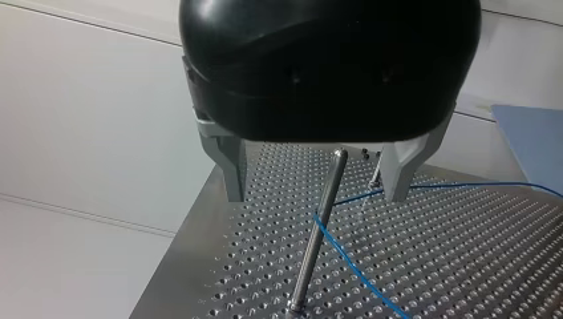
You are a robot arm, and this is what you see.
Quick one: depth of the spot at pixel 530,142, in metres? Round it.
1.12 metres

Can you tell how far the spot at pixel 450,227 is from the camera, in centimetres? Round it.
59 centimetres

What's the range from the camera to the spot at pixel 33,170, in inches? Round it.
55 inches

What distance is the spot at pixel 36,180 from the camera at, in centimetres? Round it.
142 centimetres

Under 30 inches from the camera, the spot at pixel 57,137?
no

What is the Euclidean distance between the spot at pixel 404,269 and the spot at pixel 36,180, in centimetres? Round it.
140 centimetres

